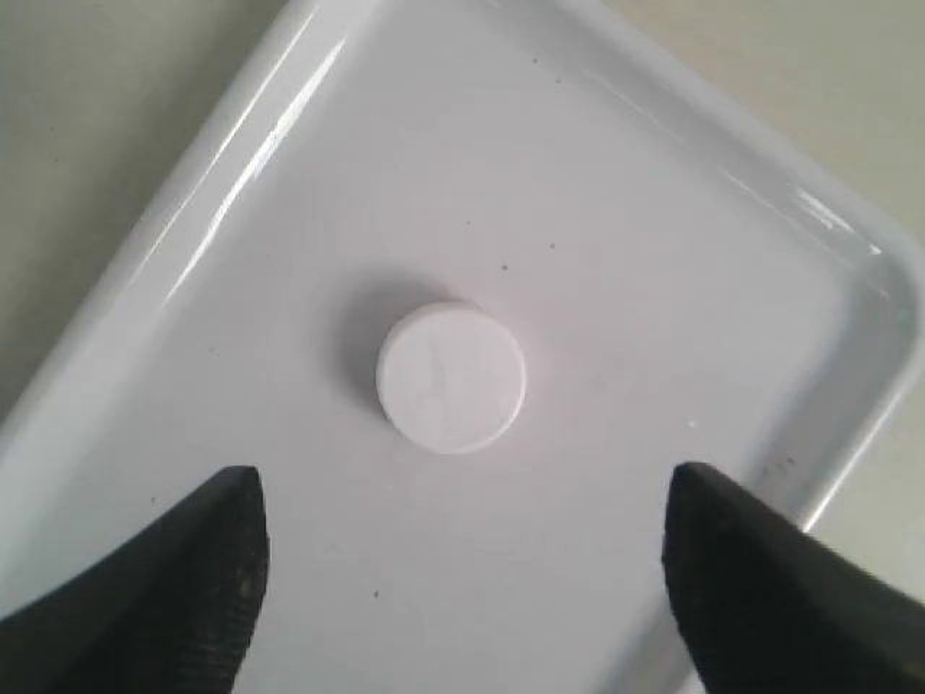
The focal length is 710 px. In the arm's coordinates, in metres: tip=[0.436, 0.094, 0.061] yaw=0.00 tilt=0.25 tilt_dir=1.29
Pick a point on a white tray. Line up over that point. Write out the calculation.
White tray: pixel (512, 158)
Spot straight below the gripper: (445, 420)
Gap right in the picture ≈ 0.018 m
Gap up in the picture ≈ 0.068 m
Picture right, in the arm's axes = (cos(yaw), sin(yaw)) = (cos(0.00), sin(0.00)) = (1.000, 0.000)
Picture up, in the arm's axes = (-sin(yaw), cos(yaw)) = (0.000, 1.000)
Move = gap right * picture right + gap up * picture up = 0.018 * (1.000, 0.000) + 0.068 * (0.000, 1.000) = (0.018, 0.068) m
Target = tip + move = (0.436, 0.094) + (0.018, 0.068) = (0.454, 0.162) m
Distance to move = sqrt(0.018^2 + 0.068^2) = 0.070 m
Lined up already (within 0.02 m)? 0.070 >= 0.02, so no
